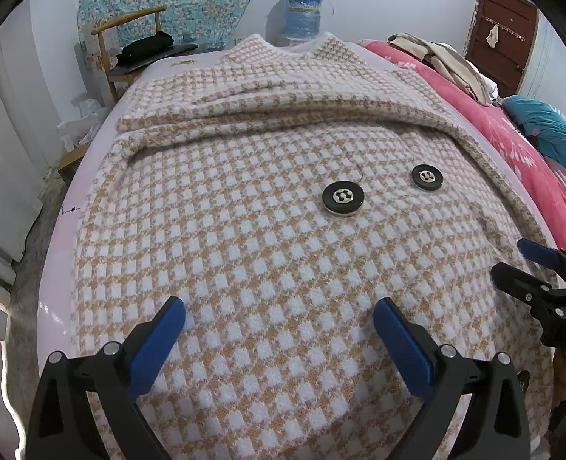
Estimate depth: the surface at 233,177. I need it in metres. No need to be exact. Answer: 0.15 metres.
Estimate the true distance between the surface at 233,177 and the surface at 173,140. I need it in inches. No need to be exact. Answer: 3 inches.
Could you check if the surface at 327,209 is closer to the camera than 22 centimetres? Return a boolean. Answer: True
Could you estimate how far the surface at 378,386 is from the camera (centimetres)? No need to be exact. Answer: 8 centimetres.
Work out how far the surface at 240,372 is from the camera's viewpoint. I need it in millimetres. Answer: 88 millimetres.
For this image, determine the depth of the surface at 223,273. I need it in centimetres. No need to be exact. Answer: 11 centimetres.
